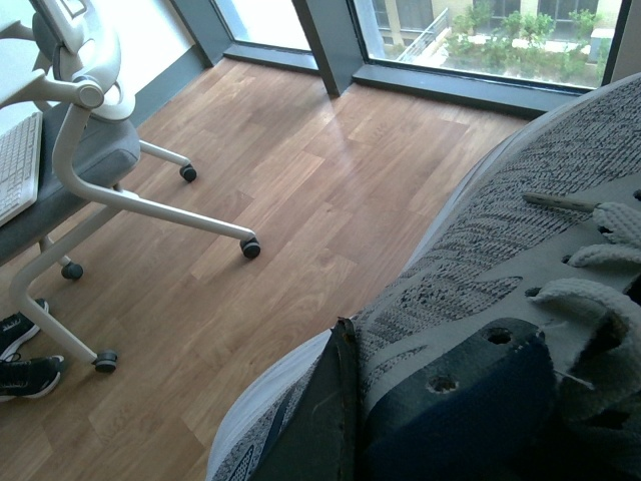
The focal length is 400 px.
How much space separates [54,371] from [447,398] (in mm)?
1157

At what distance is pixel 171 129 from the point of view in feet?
5.20

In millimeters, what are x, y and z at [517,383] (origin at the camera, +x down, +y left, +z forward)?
(21, -30, 60)

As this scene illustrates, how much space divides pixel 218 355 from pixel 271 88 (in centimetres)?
107.1

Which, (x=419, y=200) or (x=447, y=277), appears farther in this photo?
(x=419, y=200)

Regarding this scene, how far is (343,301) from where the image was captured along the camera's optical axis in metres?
0.83

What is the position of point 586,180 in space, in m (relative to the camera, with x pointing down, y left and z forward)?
(-0.018, -0.072, 0.107)

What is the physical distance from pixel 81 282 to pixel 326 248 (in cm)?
75.1

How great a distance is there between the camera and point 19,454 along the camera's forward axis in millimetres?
878

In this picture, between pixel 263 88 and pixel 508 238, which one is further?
pixel 263 88

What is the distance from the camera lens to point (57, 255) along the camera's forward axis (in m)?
0.81

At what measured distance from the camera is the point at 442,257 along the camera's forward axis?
11.0cm

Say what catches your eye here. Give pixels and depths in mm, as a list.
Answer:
- keyboard (16, 159): 803 mm
- office chair (80, 110): 623 mm

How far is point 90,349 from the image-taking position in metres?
1.00

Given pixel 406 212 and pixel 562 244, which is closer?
pixel 562 244

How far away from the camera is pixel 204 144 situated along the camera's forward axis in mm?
1427

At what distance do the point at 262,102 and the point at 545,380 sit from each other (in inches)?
60.82

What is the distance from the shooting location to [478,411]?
0.06 m
